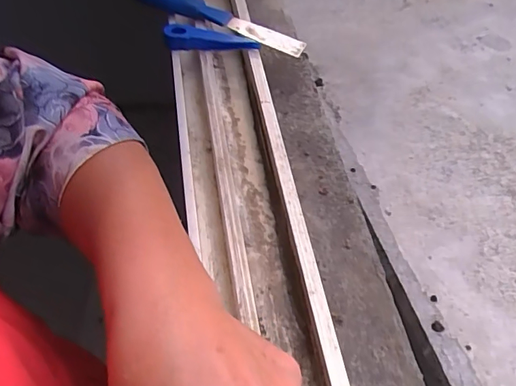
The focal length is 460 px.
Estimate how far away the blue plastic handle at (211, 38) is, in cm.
42.6
